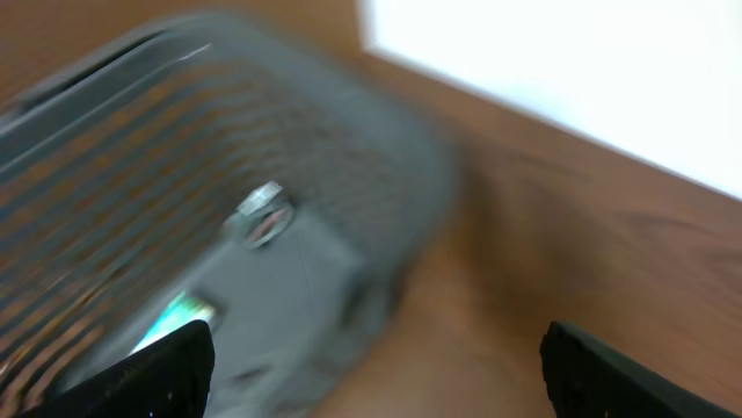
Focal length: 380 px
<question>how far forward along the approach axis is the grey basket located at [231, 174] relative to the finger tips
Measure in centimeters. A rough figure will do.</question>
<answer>34cm</answer>
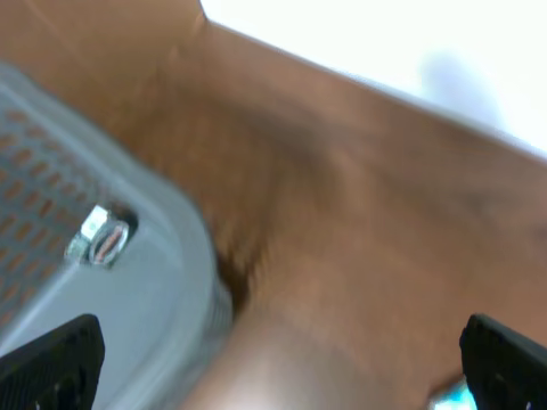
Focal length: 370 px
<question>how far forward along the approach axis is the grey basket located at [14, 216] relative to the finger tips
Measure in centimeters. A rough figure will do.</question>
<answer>27cm</answer>
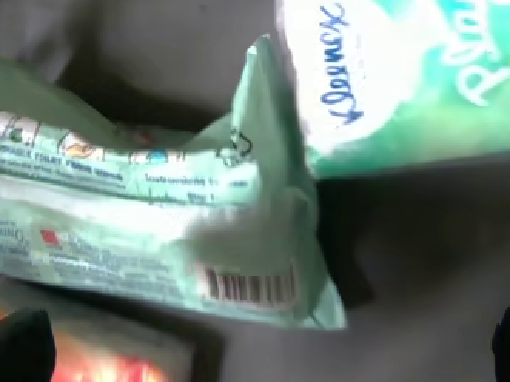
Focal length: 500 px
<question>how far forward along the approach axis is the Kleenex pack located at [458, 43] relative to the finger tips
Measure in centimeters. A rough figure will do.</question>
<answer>5cm</answer>
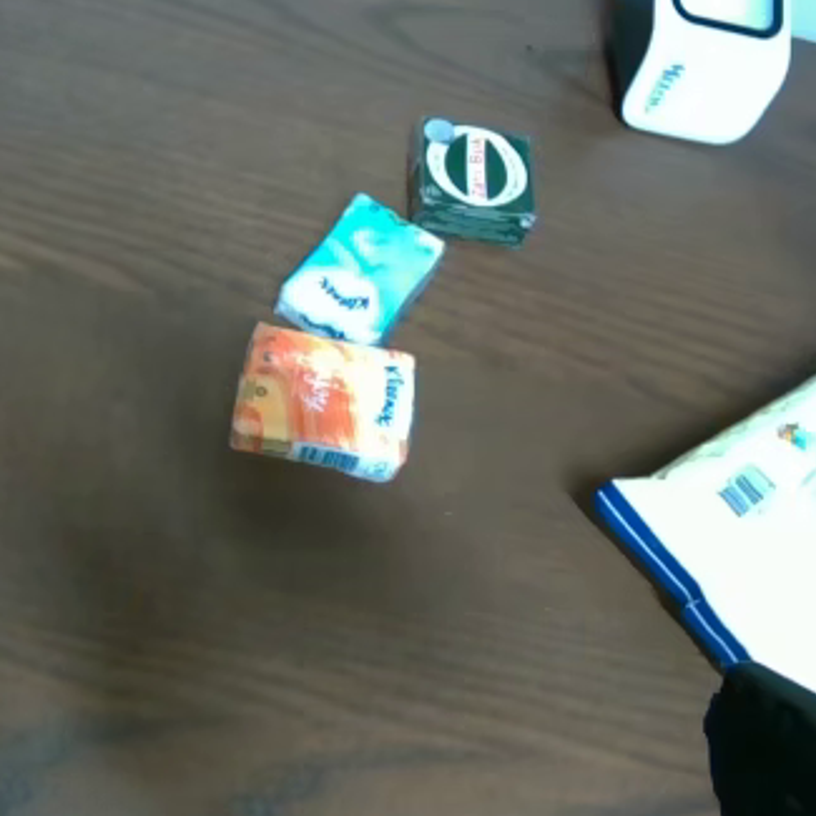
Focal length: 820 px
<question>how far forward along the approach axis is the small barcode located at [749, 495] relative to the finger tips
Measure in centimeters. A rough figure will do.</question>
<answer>24cm</answer>
